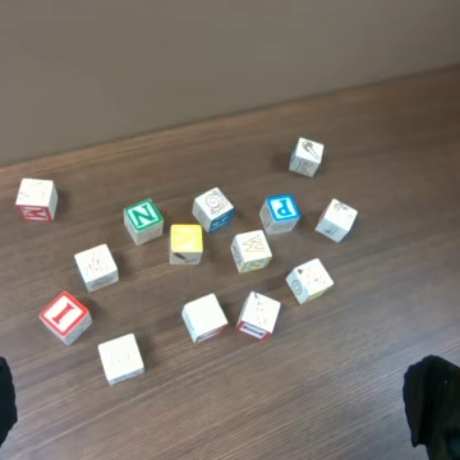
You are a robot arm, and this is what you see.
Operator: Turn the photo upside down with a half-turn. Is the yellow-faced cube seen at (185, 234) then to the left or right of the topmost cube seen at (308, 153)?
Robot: right
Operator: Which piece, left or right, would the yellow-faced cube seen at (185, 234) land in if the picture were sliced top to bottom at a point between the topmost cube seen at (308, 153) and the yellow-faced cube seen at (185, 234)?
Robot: left
